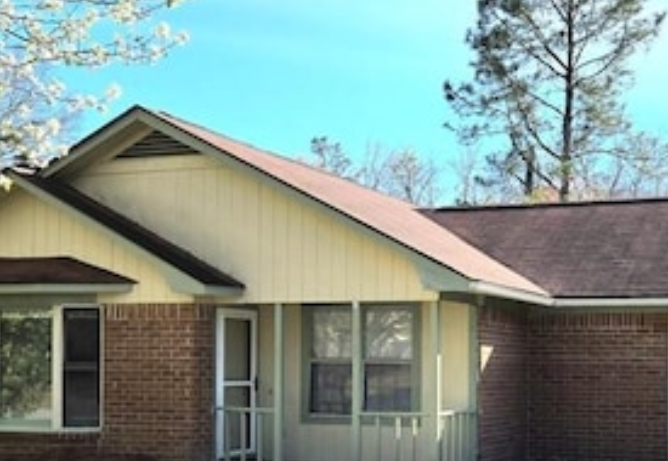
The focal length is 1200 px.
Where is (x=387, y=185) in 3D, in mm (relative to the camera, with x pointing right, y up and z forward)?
(1924, 1593, 42699)

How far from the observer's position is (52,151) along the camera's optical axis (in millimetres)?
10352

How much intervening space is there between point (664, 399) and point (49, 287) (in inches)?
332

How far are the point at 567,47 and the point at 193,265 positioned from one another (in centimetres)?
2069

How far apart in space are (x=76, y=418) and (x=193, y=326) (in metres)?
2.23

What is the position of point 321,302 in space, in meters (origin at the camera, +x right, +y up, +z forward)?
(-0.15, -0.93, 15.56)

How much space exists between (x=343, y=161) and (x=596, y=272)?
26007mm

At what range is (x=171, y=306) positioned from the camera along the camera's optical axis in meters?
15.5

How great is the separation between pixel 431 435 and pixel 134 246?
4.47 metres

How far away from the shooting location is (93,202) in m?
17.1

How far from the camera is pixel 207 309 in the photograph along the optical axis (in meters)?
15.8

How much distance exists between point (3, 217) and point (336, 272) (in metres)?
4.82

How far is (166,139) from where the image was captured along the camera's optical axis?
16.8m

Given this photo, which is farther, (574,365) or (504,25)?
(504,25)

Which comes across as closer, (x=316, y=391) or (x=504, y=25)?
(x=316, y=391)

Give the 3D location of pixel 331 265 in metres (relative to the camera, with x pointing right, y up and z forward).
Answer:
(-0.02, -0.46, 15.47)

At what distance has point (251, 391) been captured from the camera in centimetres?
1675

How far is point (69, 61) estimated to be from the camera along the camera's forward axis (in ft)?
29.2

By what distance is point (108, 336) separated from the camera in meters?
16.0

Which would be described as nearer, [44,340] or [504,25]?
[44,340]

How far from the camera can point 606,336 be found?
16933 mm
